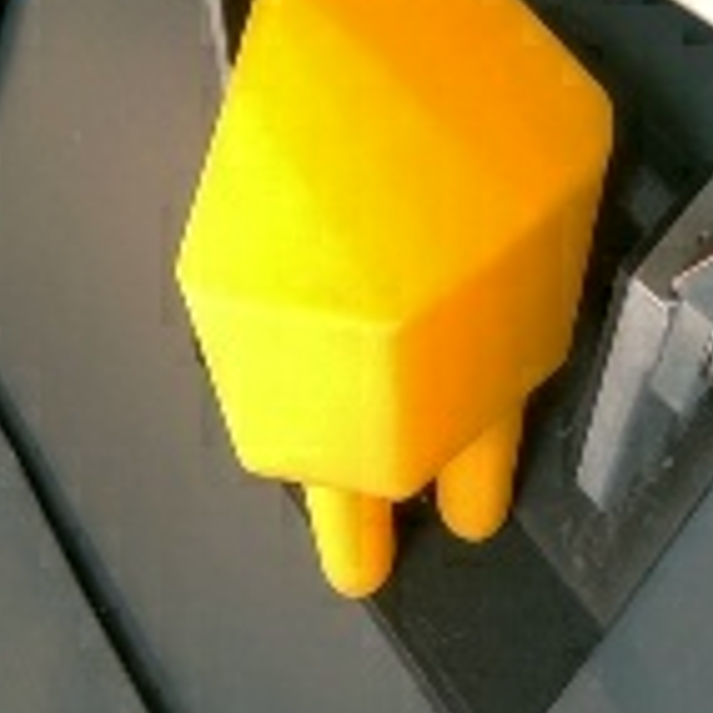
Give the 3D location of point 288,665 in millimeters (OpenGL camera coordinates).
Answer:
(-23, -78, -261)

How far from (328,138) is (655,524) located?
101 millimetres

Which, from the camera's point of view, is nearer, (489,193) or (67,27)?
(489,193)

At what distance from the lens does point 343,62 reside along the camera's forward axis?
0.569 feet

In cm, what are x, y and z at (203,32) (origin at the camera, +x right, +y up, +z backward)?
(-5.0, 8.0, -26.5)

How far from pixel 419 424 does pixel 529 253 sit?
4.3 cm

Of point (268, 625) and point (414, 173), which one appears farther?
point (268, 625)

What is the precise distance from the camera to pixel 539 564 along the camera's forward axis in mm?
197

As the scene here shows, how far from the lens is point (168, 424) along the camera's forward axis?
287mm

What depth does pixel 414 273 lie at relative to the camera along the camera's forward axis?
15.0 centimetres

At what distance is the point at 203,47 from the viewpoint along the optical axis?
0.265 meters

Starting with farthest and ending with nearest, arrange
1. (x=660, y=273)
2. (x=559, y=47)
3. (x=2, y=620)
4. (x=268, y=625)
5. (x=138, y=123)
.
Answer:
(x=2, y=620)
(x=138, y=123)
(x=268, y=625)
(x=559, y=47)
(x=660, y=273)

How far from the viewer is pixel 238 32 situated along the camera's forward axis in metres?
0.207

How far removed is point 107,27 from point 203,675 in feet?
0.592

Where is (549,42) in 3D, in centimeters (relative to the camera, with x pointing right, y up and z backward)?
(4.3, 5.2, -17.3)

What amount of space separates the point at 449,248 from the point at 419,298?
0.011m

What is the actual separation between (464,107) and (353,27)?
1.20 inches

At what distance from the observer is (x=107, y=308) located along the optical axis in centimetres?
30.3

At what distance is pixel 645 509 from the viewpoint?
0.182 metres

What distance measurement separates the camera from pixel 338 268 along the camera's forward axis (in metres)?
0.151

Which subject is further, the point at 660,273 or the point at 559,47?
the point at 559,47

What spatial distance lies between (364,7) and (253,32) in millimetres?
25

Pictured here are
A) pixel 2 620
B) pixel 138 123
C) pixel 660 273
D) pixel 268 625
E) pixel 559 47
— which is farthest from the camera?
pixel 2 620
